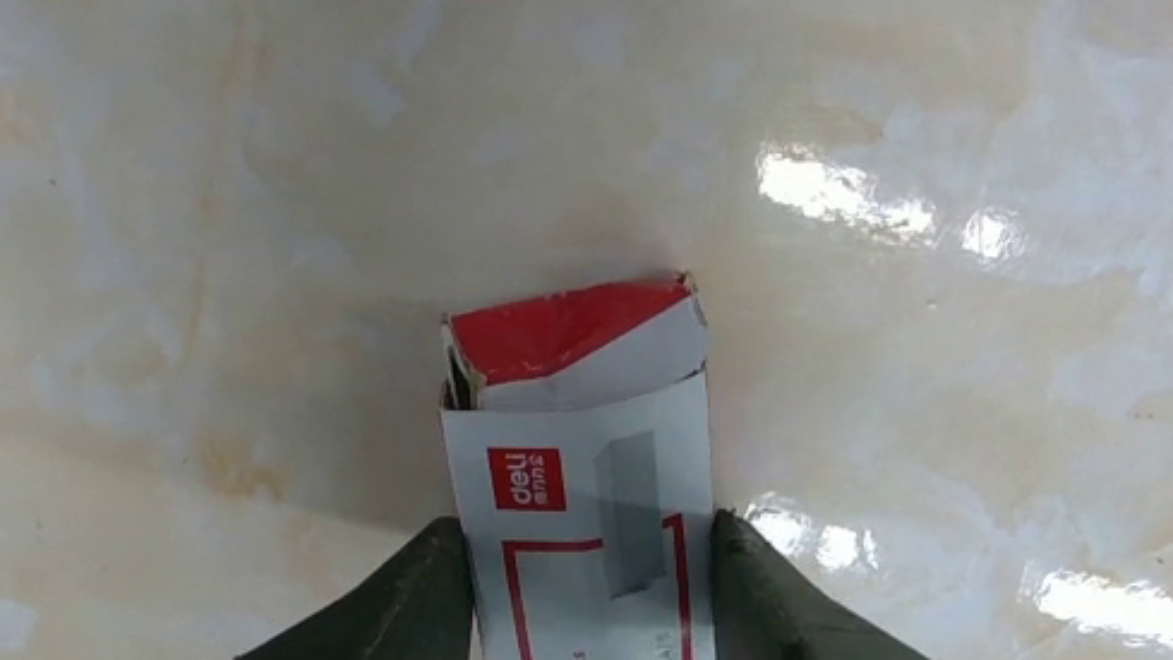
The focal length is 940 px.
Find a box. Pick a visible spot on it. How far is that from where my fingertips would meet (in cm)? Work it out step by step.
Where the fingertips would meet: pixel (591, 530), depth: about 14.9 cm
Box: pixel (576, 390), depth: about 12.2 cm
Ahead = object depth - fingertip depth = 12.2 - 14.9 = -2.7 cm
Right of the fingertips: about -0.2 cm
Down from the fingertips: about -2.2 cm
Total distance = sqrt(ahead^2 + right^2 + down^2) = sqrt((-2.7)^2 + (-0.2)^2 + (-2.2)^2) = 3.5 cm
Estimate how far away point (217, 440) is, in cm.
14.6
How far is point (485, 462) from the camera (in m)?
0.127
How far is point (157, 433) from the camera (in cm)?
14.5
